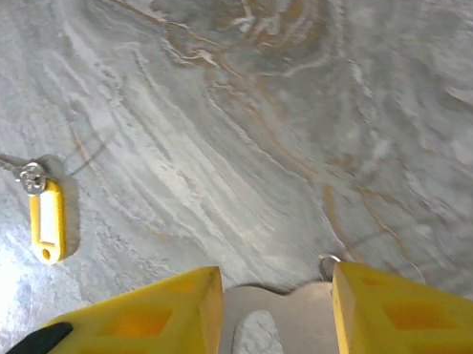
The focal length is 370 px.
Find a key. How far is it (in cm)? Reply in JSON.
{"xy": [44, 190], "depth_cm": 20.1}
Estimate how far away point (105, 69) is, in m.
0.183
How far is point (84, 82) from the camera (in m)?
0.188
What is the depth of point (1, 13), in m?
0.199
